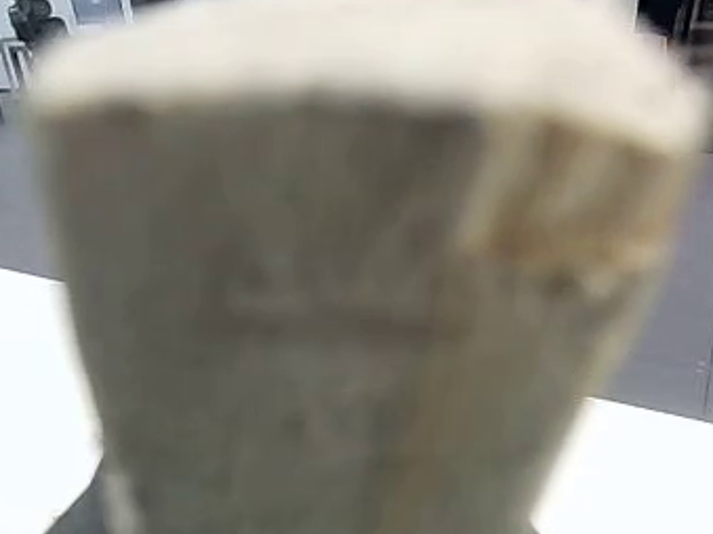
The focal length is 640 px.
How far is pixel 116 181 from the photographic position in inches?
1.54

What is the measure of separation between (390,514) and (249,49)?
3.4 cm

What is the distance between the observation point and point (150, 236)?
0.133ft

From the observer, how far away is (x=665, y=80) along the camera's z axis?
1.75 inches

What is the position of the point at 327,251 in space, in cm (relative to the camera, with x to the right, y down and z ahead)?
(-0.2, -0.1, 4.1)

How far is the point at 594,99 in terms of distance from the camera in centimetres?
4.0

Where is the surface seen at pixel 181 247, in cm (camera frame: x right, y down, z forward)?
(-1.1, -0.1, 4.1)

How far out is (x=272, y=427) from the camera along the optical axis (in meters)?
0.04

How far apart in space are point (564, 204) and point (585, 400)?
1.5cm

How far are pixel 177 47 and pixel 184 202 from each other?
0.034 ft

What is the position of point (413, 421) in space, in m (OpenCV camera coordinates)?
(0.004, 0.011, 0.044)

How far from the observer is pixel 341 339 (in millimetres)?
42

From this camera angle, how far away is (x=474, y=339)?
4.2cm

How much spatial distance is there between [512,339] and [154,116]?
1.02 inches

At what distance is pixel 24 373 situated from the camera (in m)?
0.43

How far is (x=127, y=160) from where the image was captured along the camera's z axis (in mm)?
39
